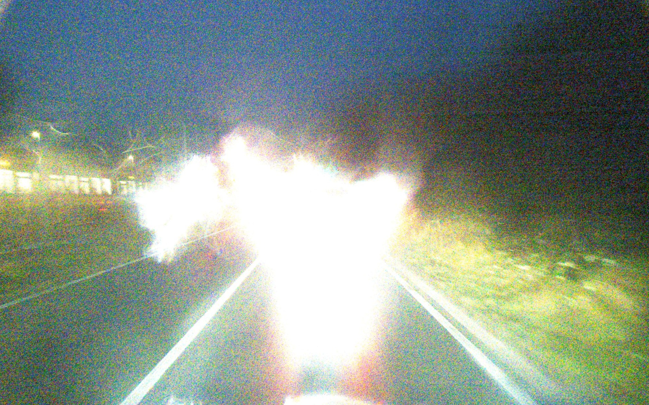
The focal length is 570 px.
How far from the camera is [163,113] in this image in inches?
1182

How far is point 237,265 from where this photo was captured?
12.7 metres

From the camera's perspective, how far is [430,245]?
15016 mm

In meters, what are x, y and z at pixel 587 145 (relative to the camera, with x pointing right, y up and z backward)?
(6.74, 1.38, -14.53)

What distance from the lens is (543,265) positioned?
8.50 m

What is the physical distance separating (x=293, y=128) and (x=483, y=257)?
4.49 metres

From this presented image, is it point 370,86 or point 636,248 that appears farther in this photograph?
point 370,86

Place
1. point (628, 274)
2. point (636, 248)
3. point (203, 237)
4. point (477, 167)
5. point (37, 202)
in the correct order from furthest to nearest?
point (37, 202)
point (203, 237)
point (477, 167)
point (636, 248)
point (628, 274)

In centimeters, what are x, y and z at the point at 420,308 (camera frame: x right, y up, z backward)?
(133, -140, -784)

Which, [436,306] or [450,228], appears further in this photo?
[450,228]

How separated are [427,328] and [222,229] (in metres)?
21.4

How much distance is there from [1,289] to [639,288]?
28.8 ft

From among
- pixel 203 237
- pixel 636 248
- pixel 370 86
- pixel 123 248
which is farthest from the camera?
pixel 370 86

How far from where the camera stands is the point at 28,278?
9.71 metres

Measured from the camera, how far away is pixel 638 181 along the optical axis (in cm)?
1115

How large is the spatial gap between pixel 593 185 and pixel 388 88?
27.7 meters

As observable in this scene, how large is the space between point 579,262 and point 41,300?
8161 mm

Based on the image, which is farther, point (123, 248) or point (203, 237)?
point (203, 237)

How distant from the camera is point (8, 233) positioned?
16369mm

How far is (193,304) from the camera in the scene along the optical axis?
8021mm

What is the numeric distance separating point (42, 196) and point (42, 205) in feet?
1.63

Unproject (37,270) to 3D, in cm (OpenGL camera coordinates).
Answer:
(-531, -120, -1052)

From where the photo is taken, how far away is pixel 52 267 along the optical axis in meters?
11.3
